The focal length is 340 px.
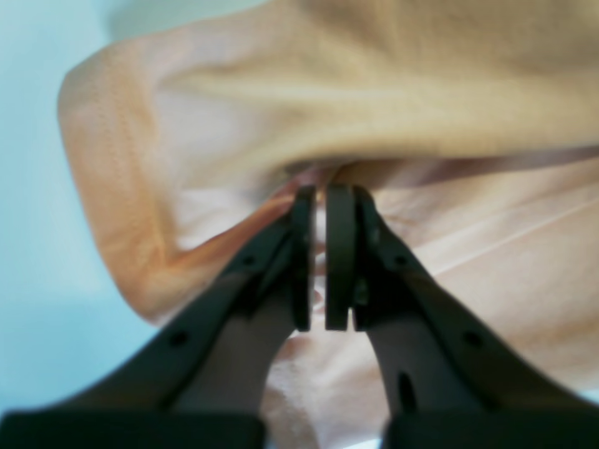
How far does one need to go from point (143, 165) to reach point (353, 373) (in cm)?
11.3

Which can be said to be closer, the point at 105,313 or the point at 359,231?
the point at 359,231

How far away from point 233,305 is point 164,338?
14mm

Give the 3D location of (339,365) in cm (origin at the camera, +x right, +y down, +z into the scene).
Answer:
(1.7, 5.9, 14.0)

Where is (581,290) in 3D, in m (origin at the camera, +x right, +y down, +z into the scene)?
(0.094, 0.022, 0.103)

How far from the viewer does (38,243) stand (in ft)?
0.61

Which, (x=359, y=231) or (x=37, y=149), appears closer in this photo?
(x=359, y=231)

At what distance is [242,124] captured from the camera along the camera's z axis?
0.385 ft

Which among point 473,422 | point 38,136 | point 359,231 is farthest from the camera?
point 38,136

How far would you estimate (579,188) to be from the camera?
3.87 inches

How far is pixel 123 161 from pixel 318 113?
66mm

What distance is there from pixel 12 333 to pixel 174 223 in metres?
0.16

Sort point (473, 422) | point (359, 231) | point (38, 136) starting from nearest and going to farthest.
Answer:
point (473, 422)
point (359, 231)
point (38, 136)

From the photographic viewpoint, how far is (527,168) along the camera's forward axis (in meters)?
0.10

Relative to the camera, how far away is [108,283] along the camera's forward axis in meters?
0.17

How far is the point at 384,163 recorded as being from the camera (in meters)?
0.11

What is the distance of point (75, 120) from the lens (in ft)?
0.37

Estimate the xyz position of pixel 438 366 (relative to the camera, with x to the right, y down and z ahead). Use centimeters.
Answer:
(2.5, 2.5, 5.8)

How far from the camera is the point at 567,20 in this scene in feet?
0.30

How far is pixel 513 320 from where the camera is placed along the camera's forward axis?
11.2 cm

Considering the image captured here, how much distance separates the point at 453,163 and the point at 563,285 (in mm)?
55

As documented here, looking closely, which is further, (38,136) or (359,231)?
(38,136)

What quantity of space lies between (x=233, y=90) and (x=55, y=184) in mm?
115
